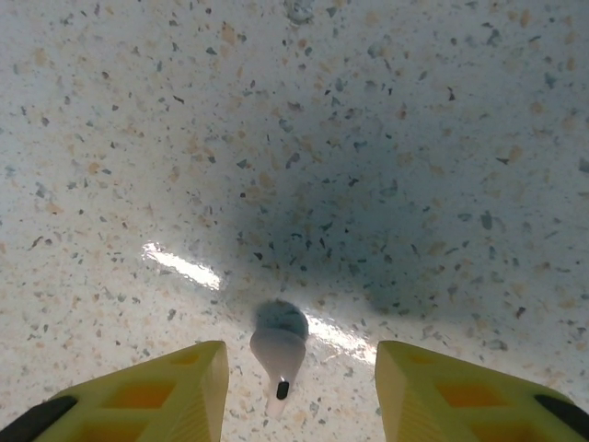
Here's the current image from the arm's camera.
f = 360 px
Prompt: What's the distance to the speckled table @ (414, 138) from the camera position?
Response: 93 millimetres

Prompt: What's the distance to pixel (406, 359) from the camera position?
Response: 78 millimetres

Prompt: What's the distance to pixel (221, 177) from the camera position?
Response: 101 millimetres

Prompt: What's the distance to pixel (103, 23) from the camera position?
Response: 93 millimetres

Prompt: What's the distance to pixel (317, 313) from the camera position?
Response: 108 millimetres

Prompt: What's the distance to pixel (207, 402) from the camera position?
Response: 76 millimetres

